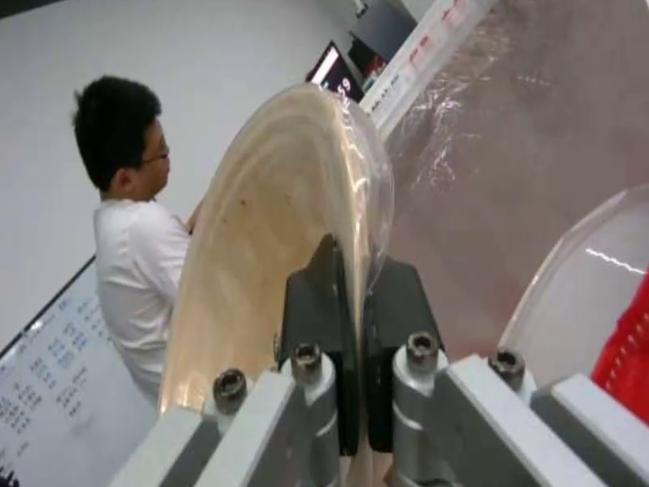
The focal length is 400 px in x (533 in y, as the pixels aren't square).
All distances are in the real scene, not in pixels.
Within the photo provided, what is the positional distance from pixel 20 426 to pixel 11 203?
972 mm

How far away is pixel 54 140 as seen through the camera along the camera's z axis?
247.4 centimetres

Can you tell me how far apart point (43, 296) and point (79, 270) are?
20.0cm

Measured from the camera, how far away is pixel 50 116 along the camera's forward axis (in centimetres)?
251.0

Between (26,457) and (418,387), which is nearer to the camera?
(418,387)

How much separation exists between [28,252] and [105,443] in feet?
2.991

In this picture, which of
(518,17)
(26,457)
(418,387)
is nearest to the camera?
(418,387)

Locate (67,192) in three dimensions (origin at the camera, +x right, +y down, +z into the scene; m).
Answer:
(-1.606, -0.238, 2.403)

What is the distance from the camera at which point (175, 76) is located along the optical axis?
316.6 centimetres

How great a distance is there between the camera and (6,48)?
2462 millimetres

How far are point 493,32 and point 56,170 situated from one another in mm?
2791

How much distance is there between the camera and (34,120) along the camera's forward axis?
243.5cm

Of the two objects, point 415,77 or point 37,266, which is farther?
point 37,266

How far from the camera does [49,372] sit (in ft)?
6.382

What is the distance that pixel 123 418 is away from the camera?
2.109 m

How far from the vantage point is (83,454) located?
1.932 metres

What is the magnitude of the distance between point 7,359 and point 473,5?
2317 mm

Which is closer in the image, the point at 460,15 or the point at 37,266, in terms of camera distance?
the point at 460,15

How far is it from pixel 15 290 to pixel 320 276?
8.301 feet

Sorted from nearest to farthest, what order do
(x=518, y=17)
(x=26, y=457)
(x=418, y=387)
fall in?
(x=418, y=387), (x=518, y=17), (x=26, y=457)

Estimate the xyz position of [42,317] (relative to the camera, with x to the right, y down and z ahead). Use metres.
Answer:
(-1.465, 0.288, 2.008)

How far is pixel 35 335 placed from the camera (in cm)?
195.9

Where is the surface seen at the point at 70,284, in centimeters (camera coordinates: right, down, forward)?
(-141.4, 17.2, 215.4)
